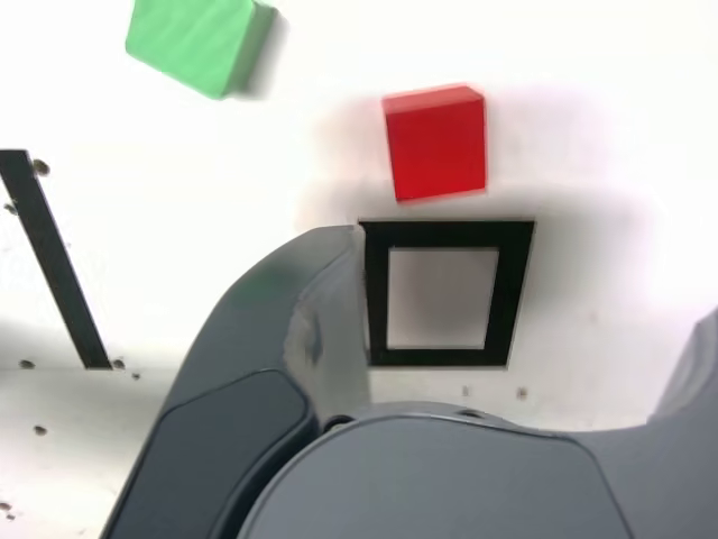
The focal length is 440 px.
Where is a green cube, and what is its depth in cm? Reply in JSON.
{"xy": [205, 44], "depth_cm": 16.4}
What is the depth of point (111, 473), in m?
0.356
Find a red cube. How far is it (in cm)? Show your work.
Location: (434, 126)
Edge pixels: (390, 149), (485, 135)
Apparent size = √((485 - 390)² + (149 - 135)²) = 96 px
Physical size ≈ 4.0 cm
Distance from the camera = focal length × physical size / apparent size = 440 × 4.0 / 96 = 18.3 cm
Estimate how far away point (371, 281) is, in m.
0.260
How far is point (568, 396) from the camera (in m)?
0.302
